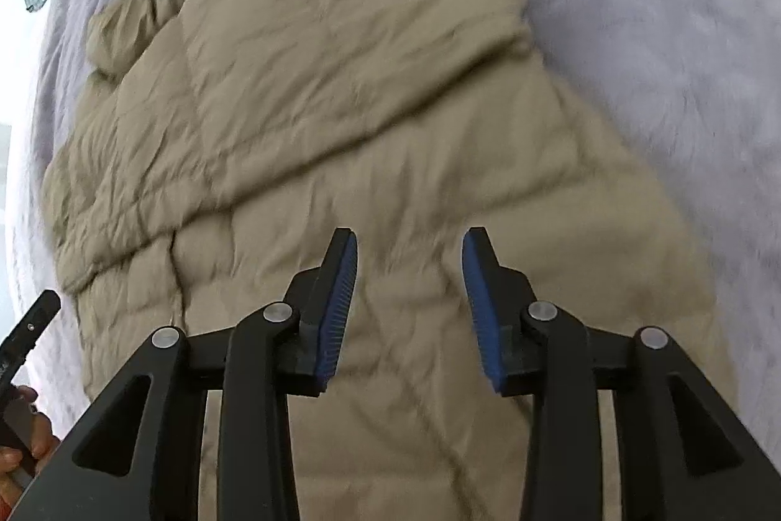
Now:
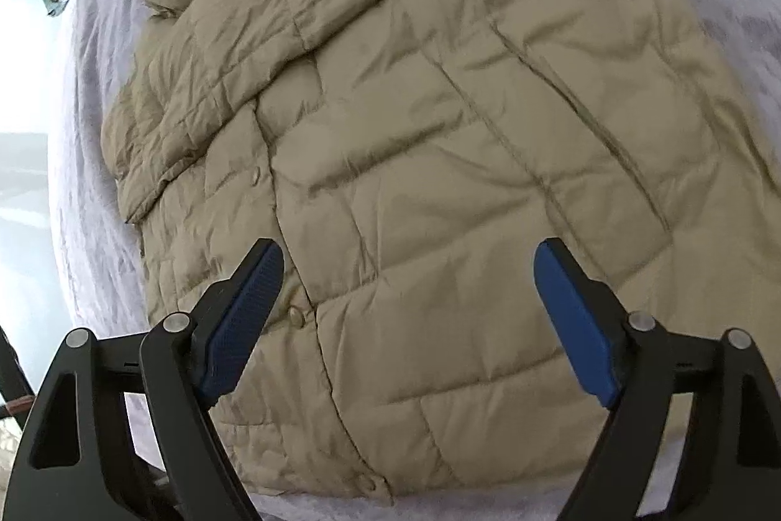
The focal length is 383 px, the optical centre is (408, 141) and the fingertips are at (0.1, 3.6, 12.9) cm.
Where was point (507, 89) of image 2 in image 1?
[438, 346]
